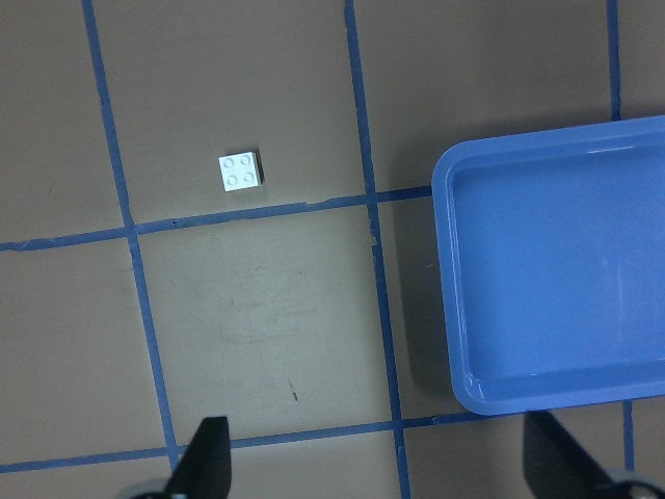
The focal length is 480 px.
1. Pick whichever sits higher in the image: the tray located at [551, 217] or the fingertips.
the tray located at [551, 217]
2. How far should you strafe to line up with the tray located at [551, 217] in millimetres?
196 right
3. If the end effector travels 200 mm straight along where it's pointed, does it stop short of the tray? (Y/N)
Y
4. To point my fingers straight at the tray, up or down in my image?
up
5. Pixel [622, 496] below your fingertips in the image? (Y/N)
Y
